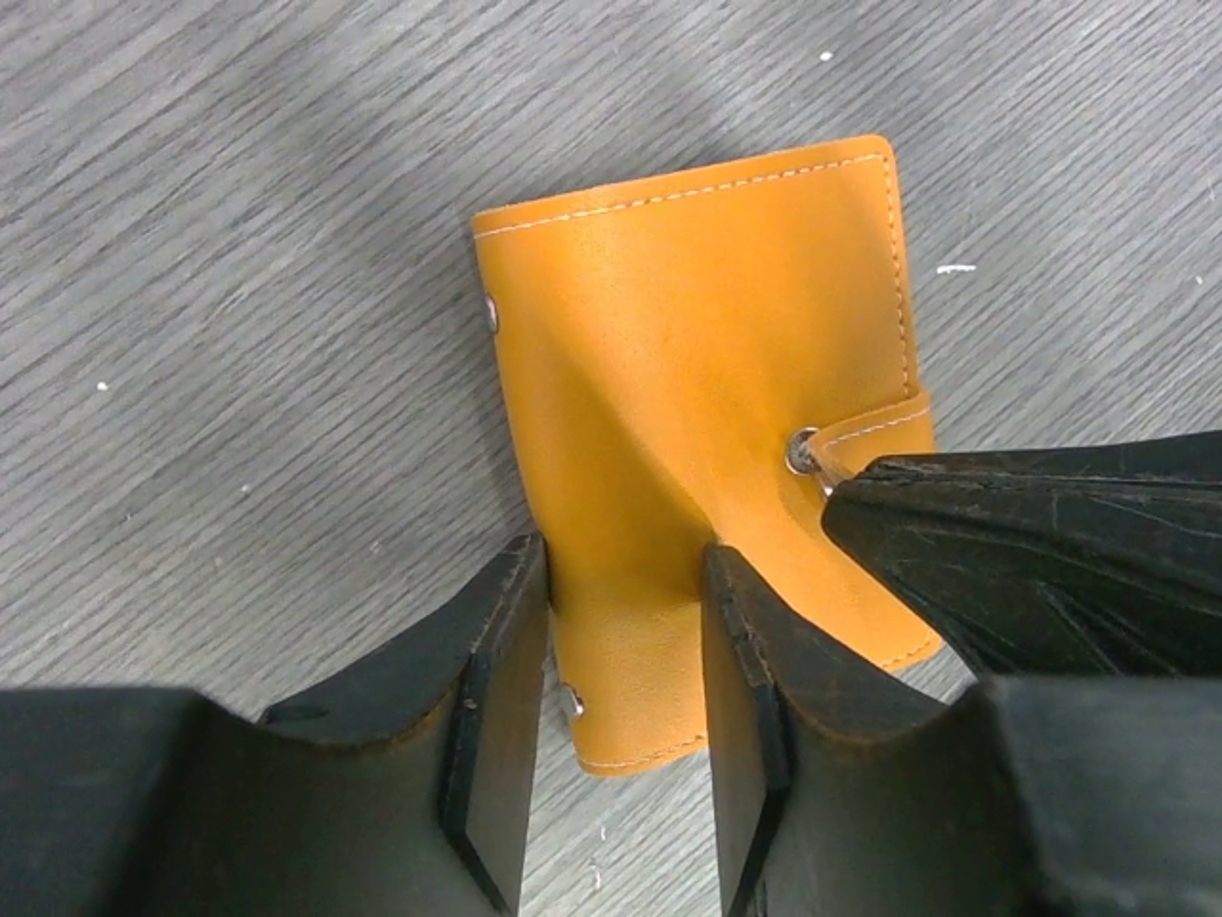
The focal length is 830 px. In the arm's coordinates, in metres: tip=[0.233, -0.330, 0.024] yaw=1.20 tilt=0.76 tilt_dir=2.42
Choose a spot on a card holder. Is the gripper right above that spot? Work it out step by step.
Card holder: at (701, 421)
Where the gripper would land: (616, 561)
Offset right in the picture ≈ 0.012 m
Offset up in the picture ≈ 0.026 m
Picture right, in the arm's axes = (cos(yaw), sin(yaw)) = (cos(1.20), sin(1.20)) = (0.362, 0.932)
Picture up, in the arm's axes = (-sin(yaw), cos(yaw)) = (-0.932, 0.362)
Move = offset right × picture right + offset up × picture up = 0.012 × (0.362, 0.932) + 0.026 × (-0.932, 0.362) = (-0.020, 0.021) m
New position = tip + move = (0.233, -0.330) + (-0.020, 0.021) = (0.213, -0.309) m
Length of the move = √((-0.020)² + 0.021²) = 0.029 m
Lined up (within 0.02 m)? 0.029 ≥ 0.02, so no
